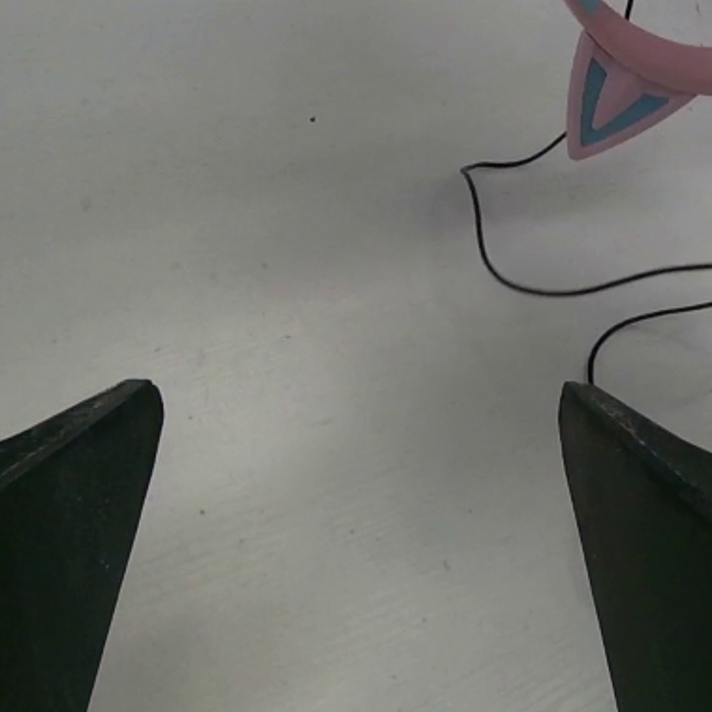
You're trying to reach the pink cat-ear headband. Move left or right? Answer: Right
How far does the hand need to go straight ahead to be even with the pink cat-ear headband? Answer: 160 mm
